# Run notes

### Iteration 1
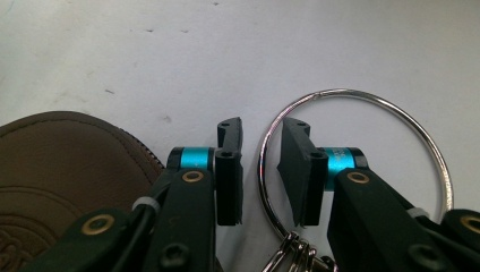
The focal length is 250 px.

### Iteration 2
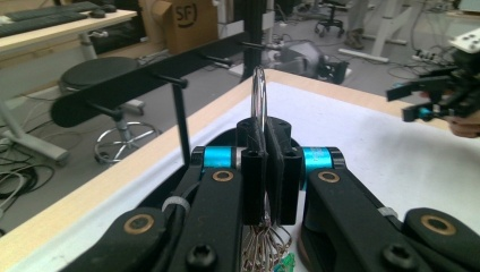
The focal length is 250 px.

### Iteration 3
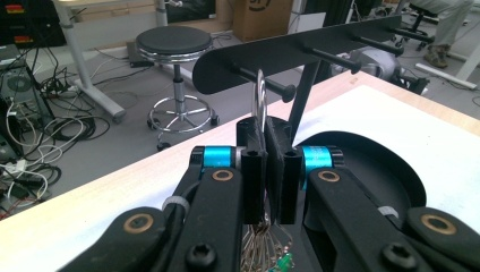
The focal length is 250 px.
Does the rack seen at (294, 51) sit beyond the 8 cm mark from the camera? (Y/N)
Y
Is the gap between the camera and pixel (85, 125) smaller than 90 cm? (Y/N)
N
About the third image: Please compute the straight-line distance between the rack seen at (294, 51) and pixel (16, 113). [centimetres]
about 147.4 cm
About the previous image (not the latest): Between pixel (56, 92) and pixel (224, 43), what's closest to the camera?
pixel (224, 43)
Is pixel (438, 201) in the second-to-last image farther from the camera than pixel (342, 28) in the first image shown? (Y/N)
Y
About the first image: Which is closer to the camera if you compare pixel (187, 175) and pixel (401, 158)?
pixel (187, 175)
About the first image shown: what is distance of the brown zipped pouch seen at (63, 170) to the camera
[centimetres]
about 7.9 cm
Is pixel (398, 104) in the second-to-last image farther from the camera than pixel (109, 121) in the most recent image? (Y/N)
N
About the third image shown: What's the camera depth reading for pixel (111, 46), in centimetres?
about 208.7 cm
